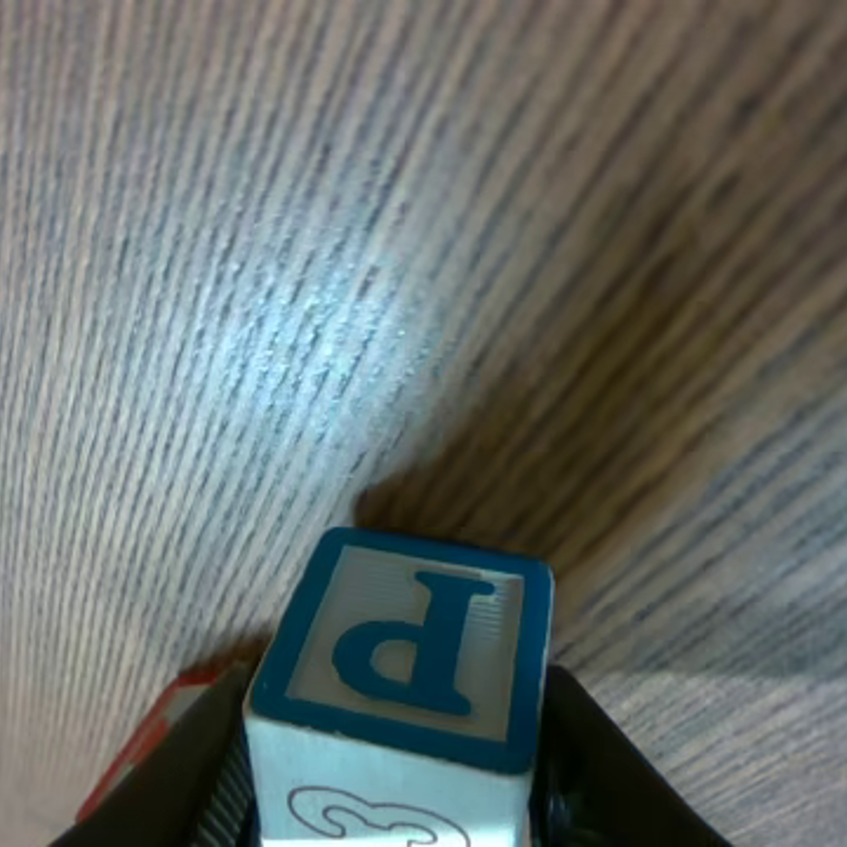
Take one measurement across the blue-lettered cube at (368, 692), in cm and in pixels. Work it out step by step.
Real size ≈ 3.0 cm
Edges: (255, 681), (538, 709)
Size in the image = √((538 − 255)² + (709 − 681)²) = 284 px
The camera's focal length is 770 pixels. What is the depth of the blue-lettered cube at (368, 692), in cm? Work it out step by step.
Depth = focal length × real size / size in the image = 770 × 3.0 / 284 = 8.1 cm
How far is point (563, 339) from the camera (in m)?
0.078
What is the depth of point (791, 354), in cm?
7.0
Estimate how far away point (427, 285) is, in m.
0.080
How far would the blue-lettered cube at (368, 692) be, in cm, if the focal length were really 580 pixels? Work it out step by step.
Depth = focal length × real size / size in the image = 580 × 3.0 / 284 = 6.1 cm
